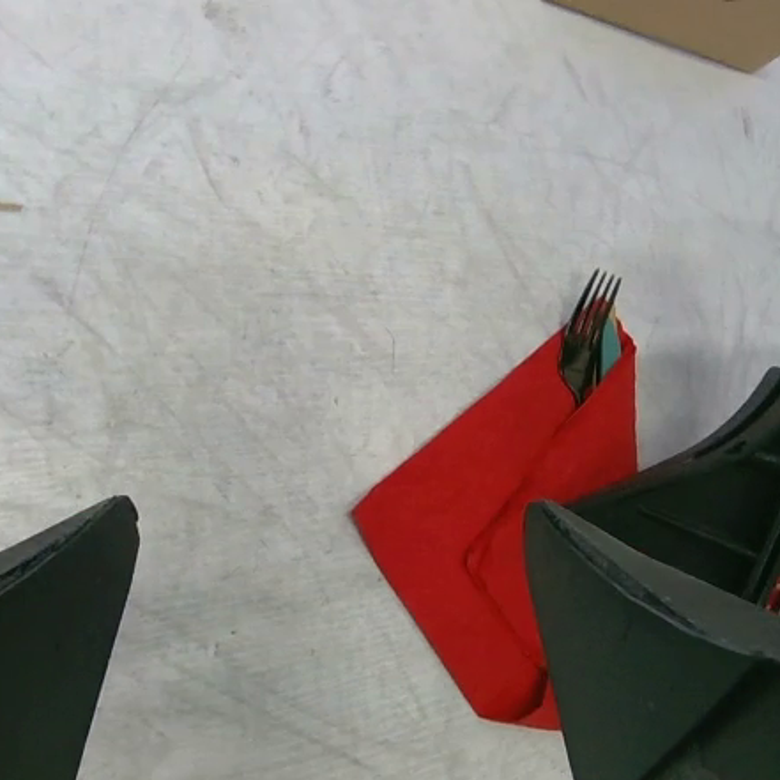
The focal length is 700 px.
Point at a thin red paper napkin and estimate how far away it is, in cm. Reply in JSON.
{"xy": [439, 526], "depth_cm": 29.7}
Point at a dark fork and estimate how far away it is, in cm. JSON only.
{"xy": [584, 326], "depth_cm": 35.7}
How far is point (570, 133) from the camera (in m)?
0.390
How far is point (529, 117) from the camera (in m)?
0.376
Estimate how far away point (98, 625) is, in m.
0.126
